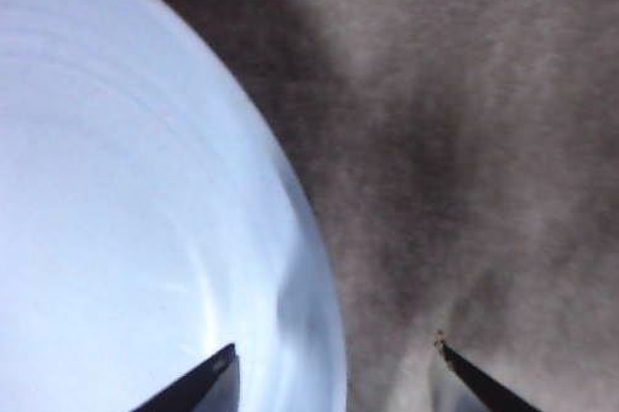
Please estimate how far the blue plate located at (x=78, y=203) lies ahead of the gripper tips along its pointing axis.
Estimated 4.1cm.

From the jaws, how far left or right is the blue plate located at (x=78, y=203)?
Estimate: 7.0cm left.

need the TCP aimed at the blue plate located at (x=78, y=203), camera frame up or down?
Go up.

